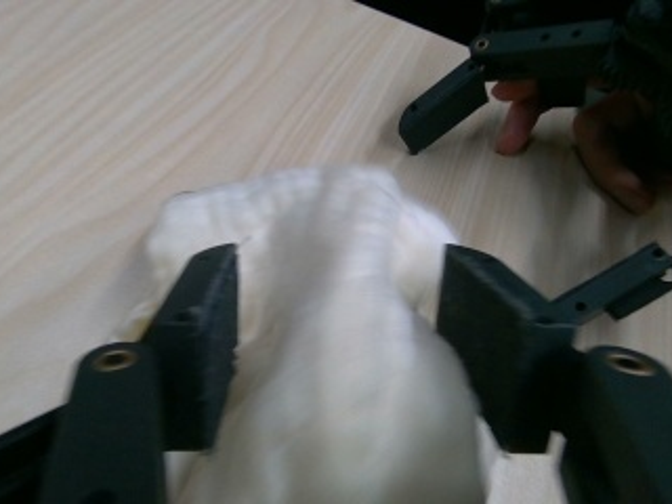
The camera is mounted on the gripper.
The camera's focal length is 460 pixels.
The camera sees the spot at pixel (x=568, y=97) at a depth of twenty-one centimetres.
The image puts the spot at pixel (x=591, y=442) at a depth of seven centimetres.
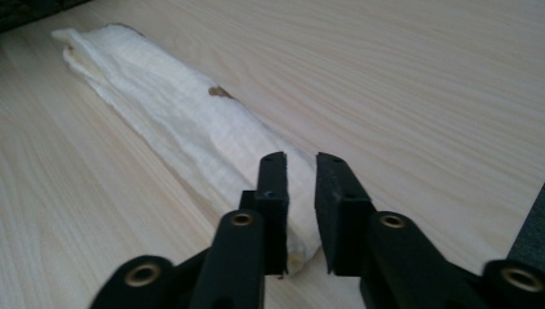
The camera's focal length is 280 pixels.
The camera sees the spot at pixel (x=163, y=142) at a depth of twenty centimetres.
The image puts the cloth located at (x=179, y=121) at a depth of twenty centimetres.
